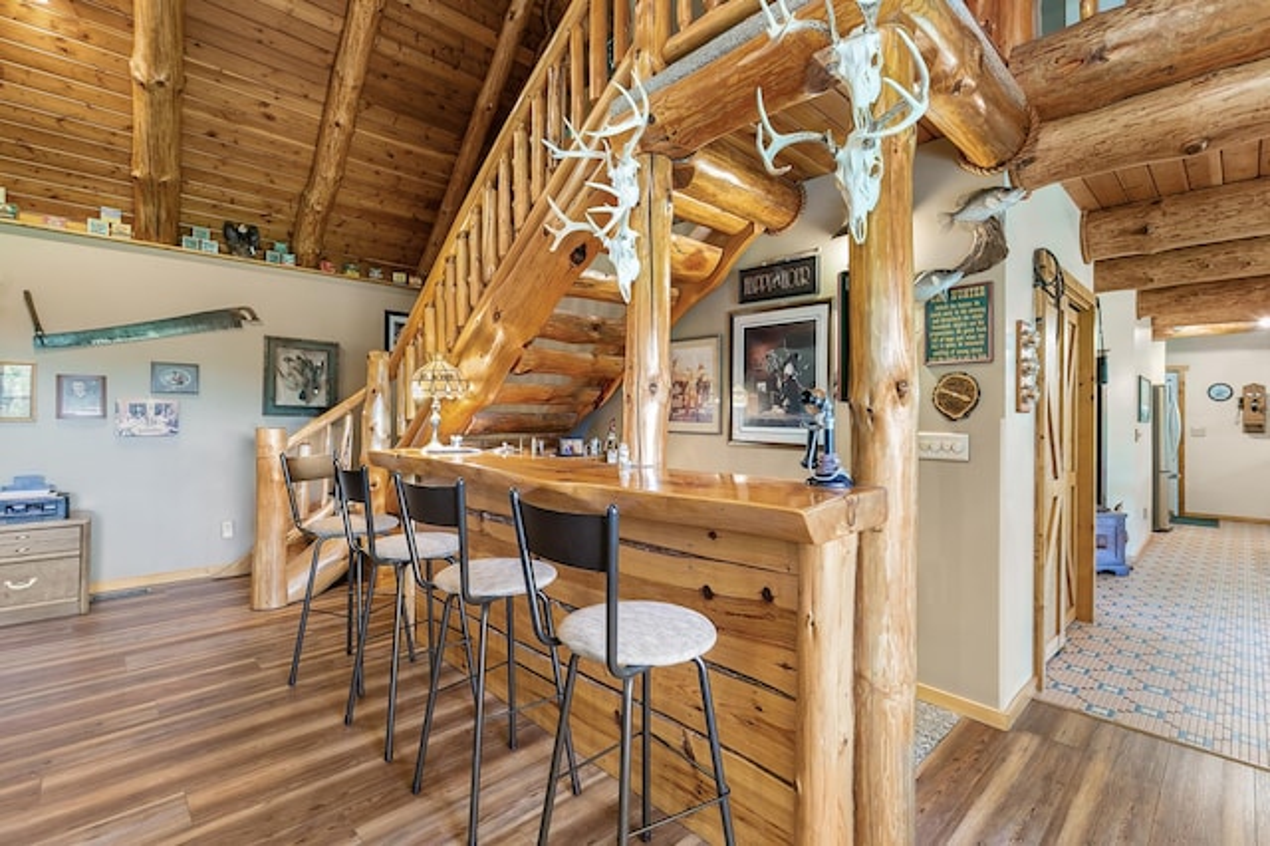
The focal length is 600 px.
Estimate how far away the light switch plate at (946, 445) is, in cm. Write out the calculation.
Opposite edges: (917, 446), (969, 447)
Real size ≈ 24.2 cm
Size in the image = √((969 - 917)² + (447 - 446)²) = 52 px
Distance from the camera = focal length · real size / size in the image = 600 · 24.2 / 52 = 279.2 cm
